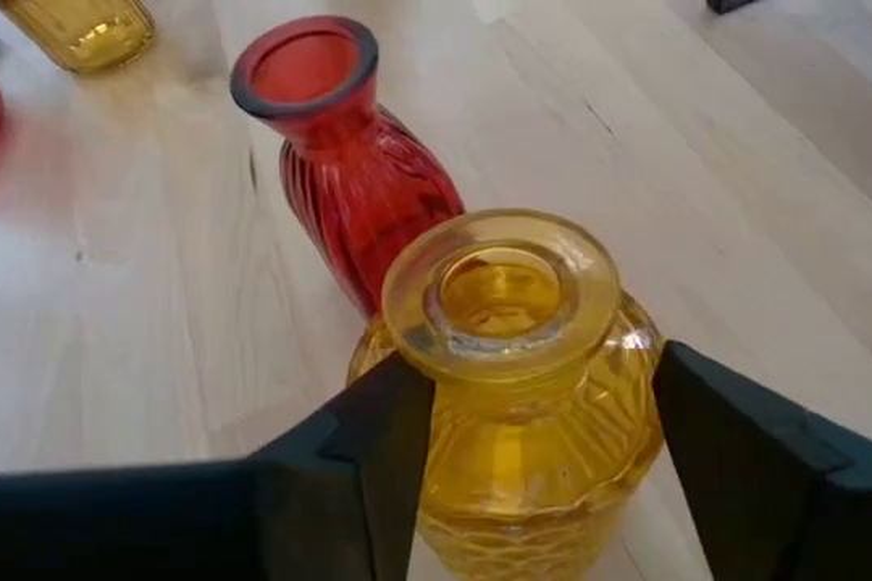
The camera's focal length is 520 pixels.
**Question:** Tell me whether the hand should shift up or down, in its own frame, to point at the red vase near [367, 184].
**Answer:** up

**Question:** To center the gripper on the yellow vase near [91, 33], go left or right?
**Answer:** left

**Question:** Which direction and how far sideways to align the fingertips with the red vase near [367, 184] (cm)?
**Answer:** 4.9cm to the left

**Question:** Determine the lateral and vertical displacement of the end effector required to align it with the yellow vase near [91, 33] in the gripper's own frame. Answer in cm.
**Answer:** 24.8cm to the left, 8.8cm up

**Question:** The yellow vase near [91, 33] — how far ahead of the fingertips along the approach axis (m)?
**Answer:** about 0.234m

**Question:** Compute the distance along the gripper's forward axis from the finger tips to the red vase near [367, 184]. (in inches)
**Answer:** about 2.0in

